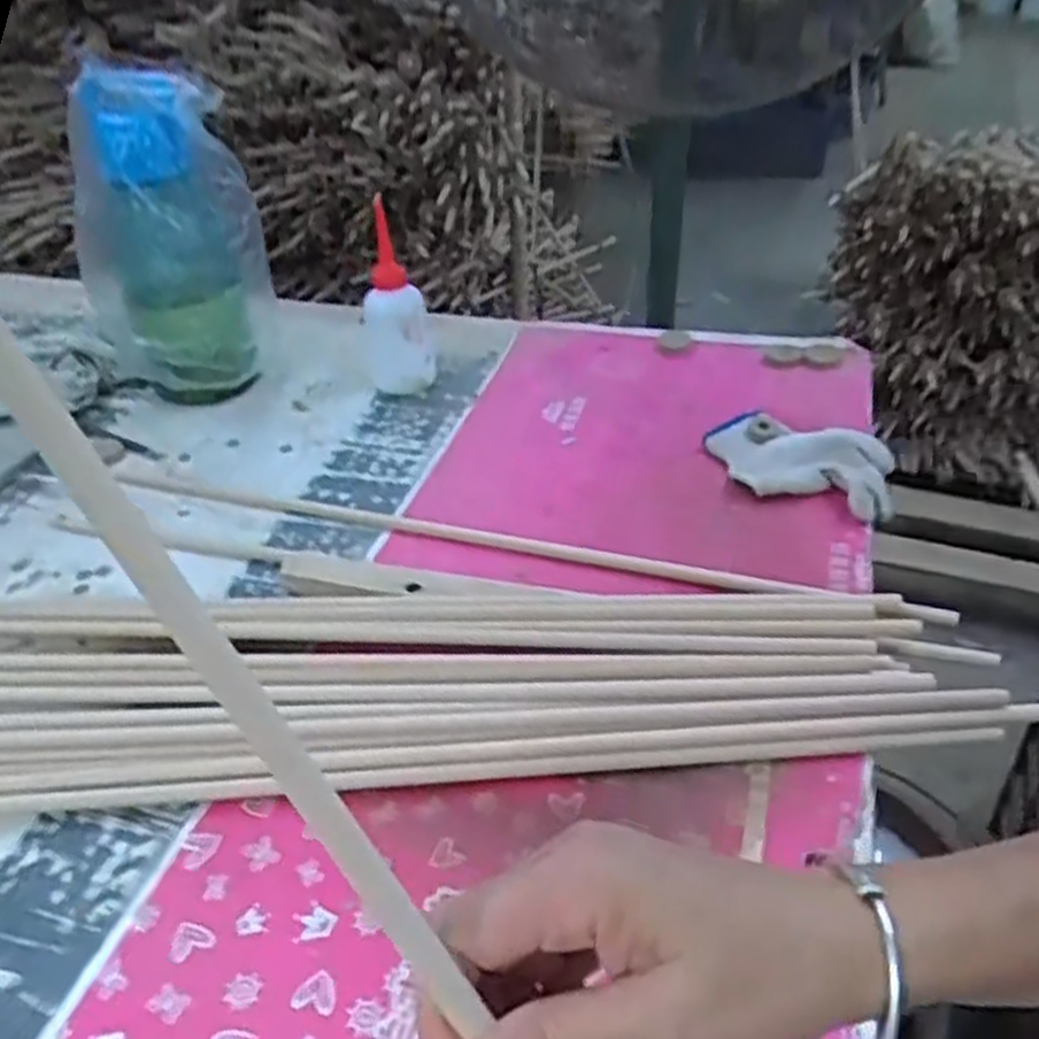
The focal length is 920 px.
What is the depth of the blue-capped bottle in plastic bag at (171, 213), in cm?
83.6
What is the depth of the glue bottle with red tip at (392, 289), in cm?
86.6
